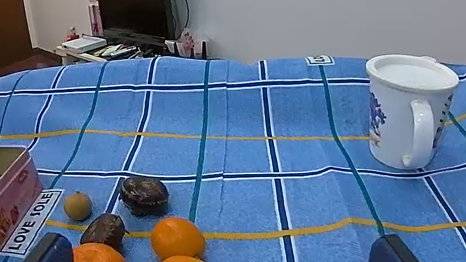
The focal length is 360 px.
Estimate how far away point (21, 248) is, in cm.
26.4
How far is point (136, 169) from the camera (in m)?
0.363
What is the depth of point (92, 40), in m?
2.331
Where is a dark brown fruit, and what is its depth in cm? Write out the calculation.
Location: (145, 196)
Edge pixels: (121, 196), (168, 196)
Span in pixels = 168 - 121 = 47 px
True span ≈ 4.0 cm
Depth = focal length × true span / span in pixels = 360 × 4.0 / 47 = 30.6 cm
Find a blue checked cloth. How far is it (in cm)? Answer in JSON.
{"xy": [259, 153], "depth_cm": 37.9}
